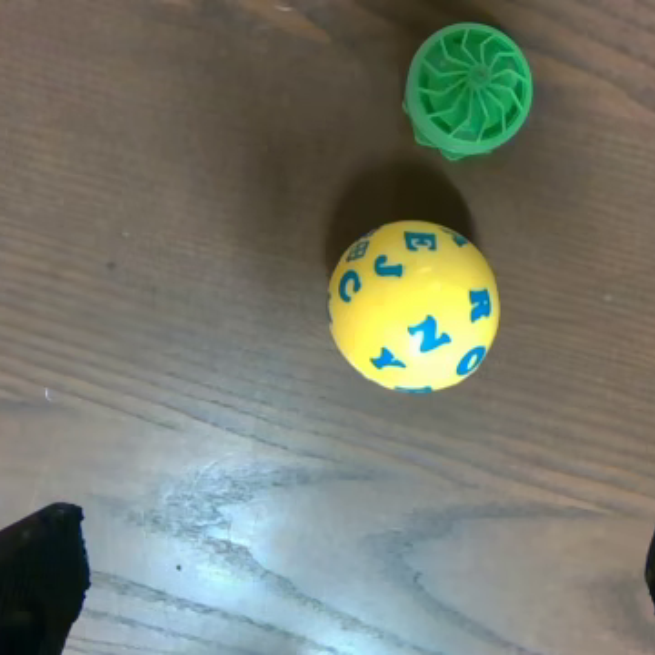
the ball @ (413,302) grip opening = 6.2 cm.
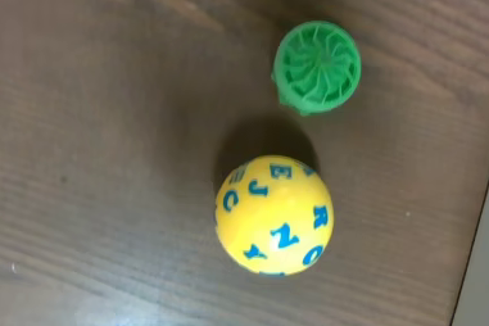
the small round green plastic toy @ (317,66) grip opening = 5.3 cm.
